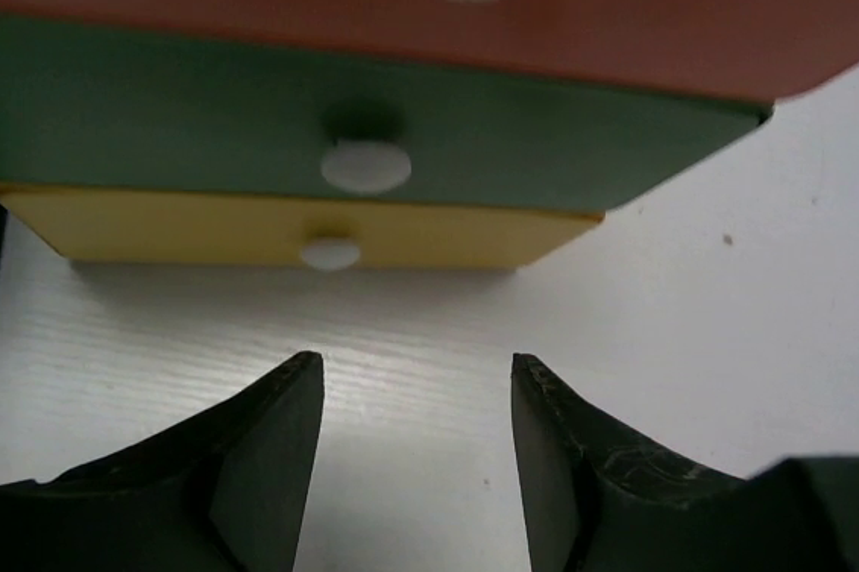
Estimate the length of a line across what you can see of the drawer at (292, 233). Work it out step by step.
Real span ≈ 18.2 cm
Edge pixels: (23, 220), (556, 247)
Span in pixels = √((556 − 23)² + (247 − 220)²) = 534 px
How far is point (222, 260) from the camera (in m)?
0.227
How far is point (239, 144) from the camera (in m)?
0.139
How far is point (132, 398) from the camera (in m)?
0.217
